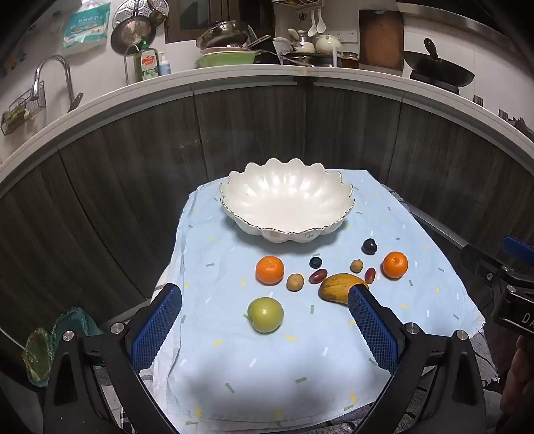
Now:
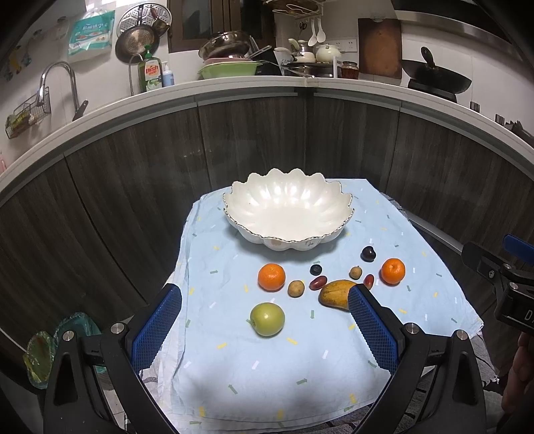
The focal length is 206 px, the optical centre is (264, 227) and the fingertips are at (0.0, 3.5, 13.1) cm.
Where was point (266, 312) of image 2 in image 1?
[264, 308]
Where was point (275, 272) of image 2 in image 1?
[274, 265]
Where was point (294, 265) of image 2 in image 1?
[293, 258]
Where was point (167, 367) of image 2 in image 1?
[162, 364]
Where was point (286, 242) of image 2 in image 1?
[285, 233]
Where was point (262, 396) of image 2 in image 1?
[260, 395]
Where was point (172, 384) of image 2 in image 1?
[167, 383]
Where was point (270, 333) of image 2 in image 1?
[268, 329]
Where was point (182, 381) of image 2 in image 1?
[177, 380]
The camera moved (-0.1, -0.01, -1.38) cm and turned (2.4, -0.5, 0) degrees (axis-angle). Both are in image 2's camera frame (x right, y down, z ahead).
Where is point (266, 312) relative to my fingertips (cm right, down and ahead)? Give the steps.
Match in image 1: (264, 308)
Lens distortion: small
With the camera's turn undone = (264, 308) rotated by (-2.4, 0.5, 0) degrees = (266, 318)
Disparity in y = 318 − 312 = 6 px, too small to triangulate
Depth ≈ 25.2 cm
Right of the camera ≈ 0.2 cm
Down from the camera ≈ 11.2 cm
From the fingertips = (right, down, depth) − fingertips = (0.2, 11.2, 25.2) − (0.0, 3.5, 13.1) = (0.2, 7.7, 12.1) cm
Between the fingers? no
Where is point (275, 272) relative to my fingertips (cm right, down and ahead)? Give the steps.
Match in image 1: (274, 265)
Lens distortion: small
With the camera's turn undone = (274, 265) rotated by (-2.4, 0.5, 0) degrees = (276, 274)
Disparity in y = 274 − 272 = 2 px, too small to triangulate
Depth ≈ 32.1 cm
Right of the camera ≈ 1.7 cm
Down from the camera ≈ 7.2 cm
From the fingertips = (right, down, depth) − fingertips = (1.7, 7.2, 32.1) − (0.0, 3.5, 13.1) = (1.7, 3.7, 19.0) cm
Between the fingers? no
